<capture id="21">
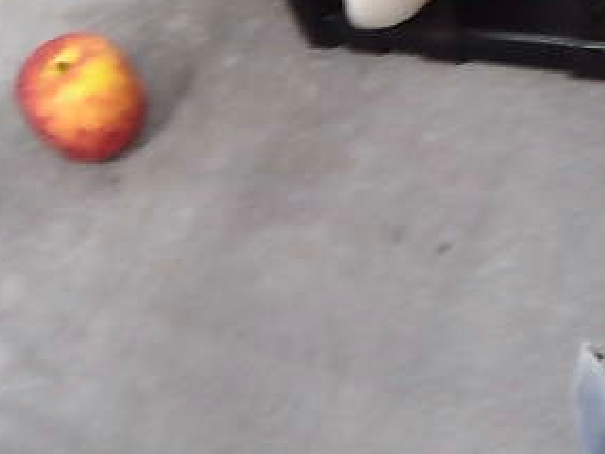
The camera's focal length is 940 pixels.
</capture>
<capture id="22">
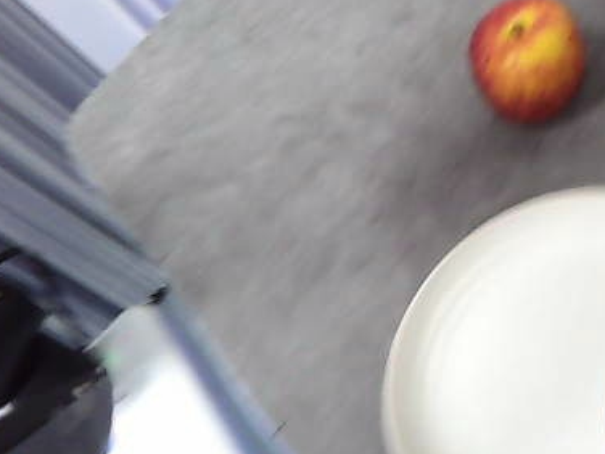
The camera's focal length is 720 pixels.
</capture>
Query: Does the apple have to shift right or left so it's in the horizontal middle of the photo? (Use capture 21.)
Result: right
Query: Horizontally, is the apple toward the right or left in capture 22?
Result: right
